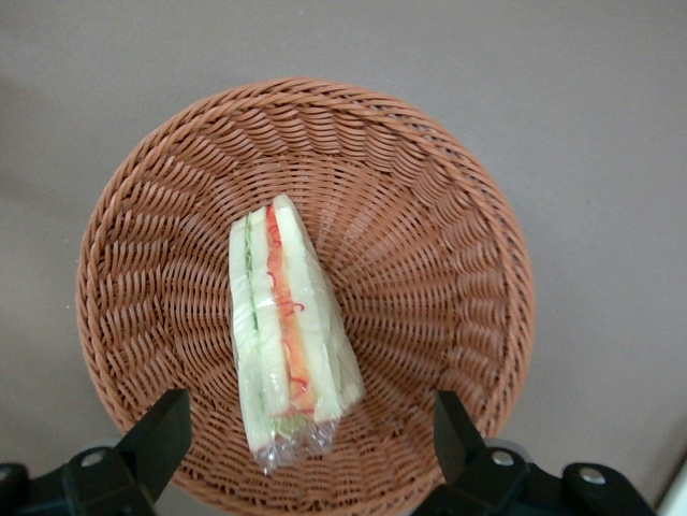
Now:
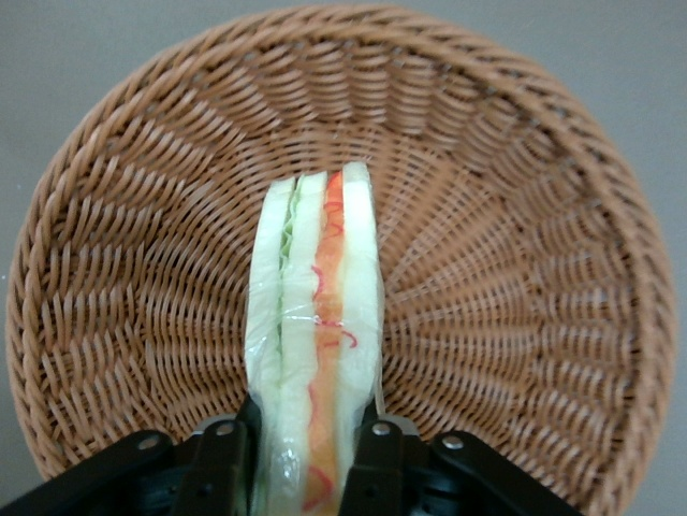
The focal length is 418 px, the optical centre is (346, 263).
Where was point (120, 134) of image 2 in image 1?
[129, 196]
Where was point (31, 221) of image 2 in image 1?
[83, 264]
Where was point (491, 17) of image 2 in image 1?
[379, 53]
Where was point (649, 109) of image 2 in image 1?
[512, 99]
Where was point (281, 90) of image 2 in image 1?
[232, 143]
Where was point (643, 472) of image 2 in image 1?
[524, 366]
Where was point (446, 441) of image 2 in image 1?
on the gripper
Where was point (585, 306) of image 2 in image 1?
[475, 257]
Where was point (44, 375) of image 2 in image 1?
[110, 366]
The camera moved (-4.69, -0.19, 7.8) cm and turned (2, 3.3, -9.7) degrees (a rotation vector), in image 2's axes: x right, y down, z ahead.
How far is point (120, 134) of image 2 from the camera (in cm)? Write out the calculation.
Same point in image 1: (129, 196)
Lens distortion: small
Corrected for the turn = (129, 196) rotated by (-2, -3.3, 9.7) degrees = (113, 170)
Parallax in y = 170 - 134 = 36 px
Pixels from centre = 170 - 263 = -93 px
Depth = (focal length * move down - pixels from centre * move ahead) / parallax = (418 * (-0.19) - (-93) * 7.8) / 36 = (-79.42 - (-725.4)) / 36 = 645.98 / 36 = 17.9 cm
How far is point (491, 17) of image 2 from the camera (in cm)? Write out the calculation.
Same point in image 1: (379, 53)
Lens distortion: small
Corrected for the turn = (379, 53) rotated by (-2, -3.3, 9.7) degrees = (388, 78)
Parallax in x = 388 - 491 = -103 px
Pixels from centre = 388 - 346 = 42 px
Depth = (focal length * move right - pixels from centre * move ahead) / parallax = (418 * (-4.69) - 42 * 7.8) / (-103) = (-1960.42 - 327.6) / (-103) = -2288.02 / (-103) = 22.2 cm
